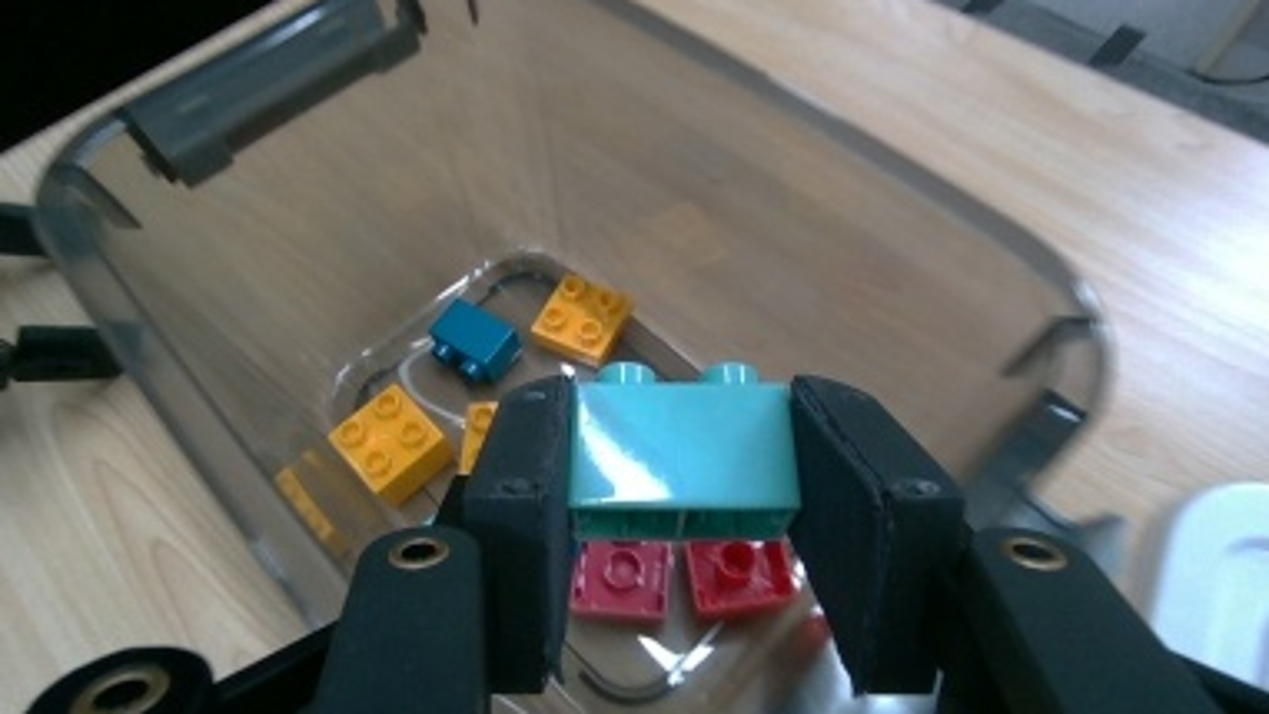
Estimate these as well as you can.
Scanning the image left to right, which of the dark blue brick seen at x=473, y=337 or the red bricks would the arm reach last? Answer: the red bricks
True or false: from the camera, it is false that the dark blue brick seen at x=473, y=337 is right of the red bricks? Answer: true
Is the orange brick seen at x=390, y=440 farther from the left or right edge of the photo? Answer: right
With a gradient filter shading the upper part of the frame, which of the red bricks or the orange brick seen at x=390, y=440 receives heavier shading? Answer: the orange brick
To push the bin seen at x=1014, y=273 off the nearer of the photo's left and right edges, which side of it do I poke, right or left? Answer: left
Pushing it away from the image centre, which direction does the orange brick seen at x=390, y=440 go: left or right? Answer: left
